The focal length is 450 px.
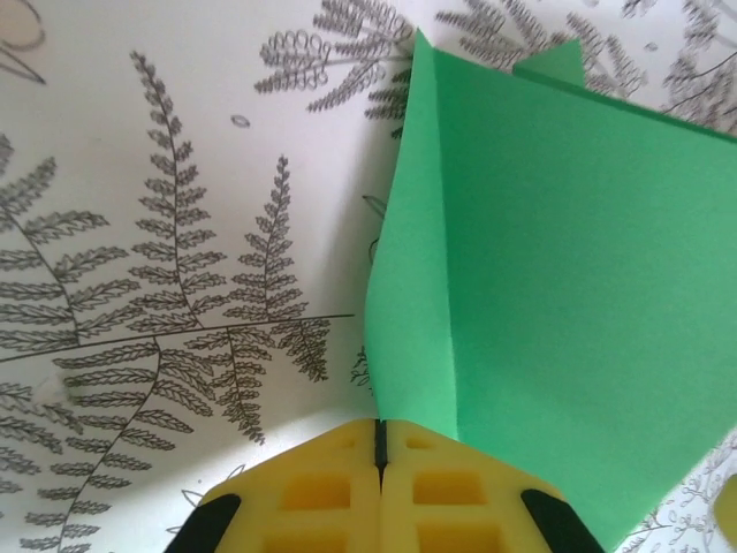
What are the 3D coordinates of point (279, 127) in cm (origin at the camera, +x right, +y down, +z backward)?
(-1.8, -2.8, -8.4)

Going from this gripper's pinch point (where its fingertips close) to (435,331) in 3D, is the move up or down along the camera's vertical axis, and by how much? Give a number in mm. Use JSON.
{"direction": "up", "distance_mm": 21}

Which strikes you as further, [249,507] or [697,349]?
[697,349]

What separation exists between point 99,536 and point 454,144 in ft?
0.36

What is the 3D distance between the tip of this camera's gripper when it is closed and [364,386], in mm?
18

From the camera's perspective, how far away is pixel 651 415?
101 mm

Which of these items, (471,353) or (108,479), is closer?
(108,479)

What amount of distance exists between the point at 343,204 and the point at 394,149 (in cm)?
1.6

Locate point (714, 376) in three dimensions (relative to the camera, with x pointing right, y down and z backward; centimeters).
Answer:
(7.2, 2.1, -9.3)

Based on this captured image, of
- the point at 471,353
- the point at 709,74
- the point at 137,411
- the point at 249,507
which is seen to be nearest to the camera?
the point at 249,507

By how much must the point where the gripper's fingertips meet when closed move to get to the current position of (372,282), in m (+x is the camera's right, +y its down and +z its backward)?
(-0.002, -0.033, -0.007)

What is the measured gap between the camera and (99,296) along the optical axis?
0.255 ft

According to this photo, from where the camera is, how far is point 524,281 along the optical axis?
103mm

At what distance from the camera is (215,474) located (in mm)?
97

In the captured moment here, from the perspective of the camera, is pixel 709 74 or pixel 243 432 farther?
pixel 709 74

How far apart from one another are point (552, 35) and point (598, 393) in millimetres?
87

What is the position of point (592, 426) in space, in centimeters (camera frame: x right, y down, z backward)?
(5.3, 3.6, -10.8)

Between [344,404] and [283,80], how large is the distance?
7.3cm

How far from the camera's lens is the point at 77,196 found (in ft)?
0.24

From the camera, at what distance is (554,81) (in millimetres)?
107

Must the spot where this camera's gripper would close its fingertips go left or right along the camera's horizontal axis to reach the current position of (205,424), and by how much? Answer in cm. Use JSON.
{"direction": "left", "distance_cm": 3.7}

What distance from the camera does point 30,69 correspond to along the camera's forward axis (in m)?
0.07

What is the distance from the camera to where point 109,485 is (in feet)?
0.28

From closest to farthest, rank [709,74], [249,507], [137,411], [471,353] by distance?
[249,507], [137,411], [471,353], [709,74]

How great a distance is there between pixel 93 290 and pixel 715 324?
4.66 inches

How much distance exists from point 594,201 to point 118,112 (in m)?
0.09

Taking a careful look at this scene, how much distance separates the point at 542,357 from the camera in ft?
0.35
